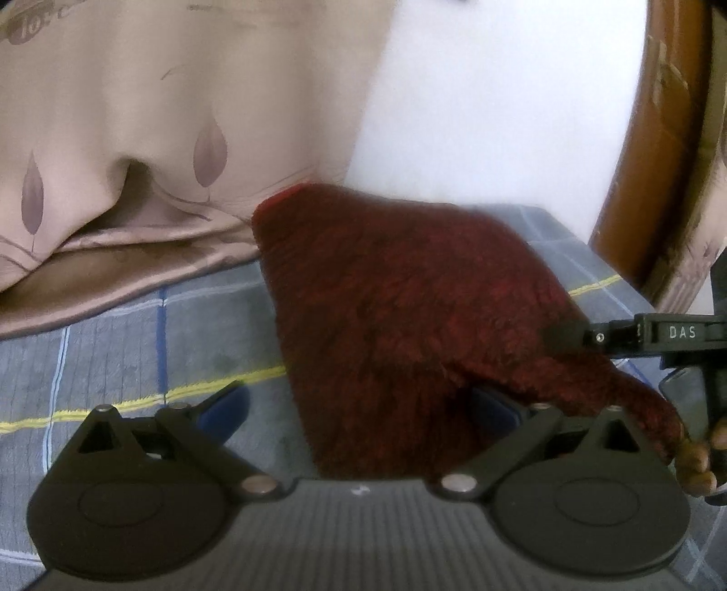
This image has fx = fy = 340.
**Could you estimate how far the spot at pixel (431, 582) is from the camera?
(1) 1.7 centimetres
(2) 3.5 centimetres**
(2)

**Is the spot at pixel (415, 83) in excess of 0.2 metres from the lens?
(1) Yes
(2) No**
(1)

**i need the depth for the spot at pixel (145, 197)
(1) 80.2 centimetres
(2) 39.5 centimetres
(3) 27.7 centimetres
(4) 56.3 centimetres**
(3)

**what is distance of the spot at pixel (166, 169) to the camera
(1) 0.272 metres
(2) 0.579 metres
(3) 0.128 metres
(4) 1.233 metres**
(1)

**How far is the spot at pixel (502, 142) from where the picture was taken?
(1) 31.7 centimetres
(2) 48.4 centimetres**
(2)

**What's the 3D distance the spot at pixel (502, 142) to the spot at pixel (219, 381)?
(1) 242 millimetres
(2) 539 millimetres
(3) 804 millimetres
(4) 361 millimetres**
(2)

